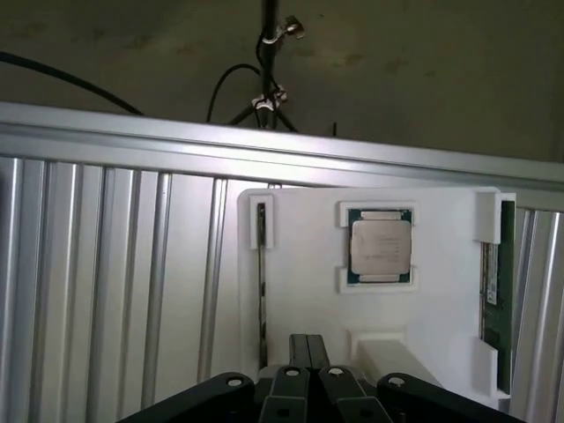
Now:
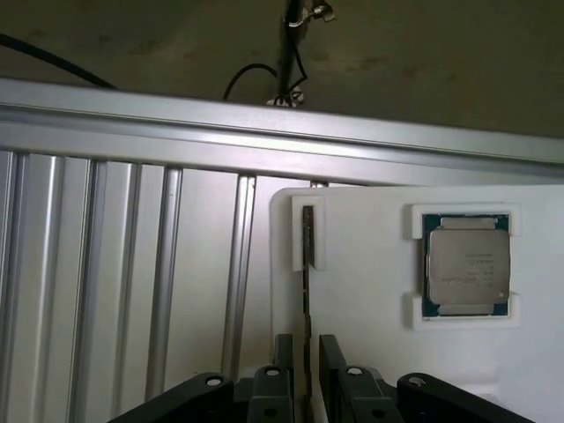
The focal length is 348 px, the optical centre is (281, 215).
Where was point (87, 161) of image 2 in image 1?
[100, 168]
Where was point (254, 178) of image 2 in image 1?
[226, 181]
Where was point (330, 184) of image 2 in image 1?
[283, 185]
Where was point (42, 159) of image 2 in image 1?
[66, 167]
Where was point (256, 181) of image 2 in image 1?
[227, 183]
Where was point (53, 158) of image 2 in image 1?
[74, 165]
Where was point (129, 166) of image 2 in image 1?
[131, 172]
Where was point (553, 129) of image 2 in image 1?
[526, 124]
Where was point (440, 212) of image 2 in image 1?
[361, 207]
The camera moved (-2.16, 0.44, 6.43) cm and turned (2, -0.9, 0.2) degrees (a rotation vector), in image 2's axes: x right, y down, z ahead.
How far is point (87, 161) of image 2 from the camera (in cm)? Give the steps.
Match in image 1: (100, 168)
Lens distortion: small
Without the rotation = (100, 168) rotated by (-2, 0.9, -0.2) degrees = (107, 181)
Parallax in x = 107 − 87 = 20 px
Pixels from centre = 107 − 281 = -174 px
Depth = (focal length × move right − pixels from centre × move ahead) / parallax = (348 × (-2.16) − (-174) × 6.43) / 20 = (-751.68 − (-1118.82)) / 20 = 367.14 / 20 = 18.4 cm
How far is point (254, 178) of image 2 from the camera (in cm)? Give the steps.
Match in image 1: (226, 181)
Lens distortion: small
Without the rotation = (226, 181) rotated by (-2, 0.9, -0.2) degrees = (232, 193)
Parallax in x = 232 − 254 = -22 px
Pixels from centre = 232 − 281 = -49 px
Depth = (focal length × move right − pixels from centre × move ahead) / parallax = (348 × (-2.16) − (-49) × 6.43) / (-22) = (-751.68 − (-315.07)) / (-22) = -436.61 / (-22) = 19.8 cm
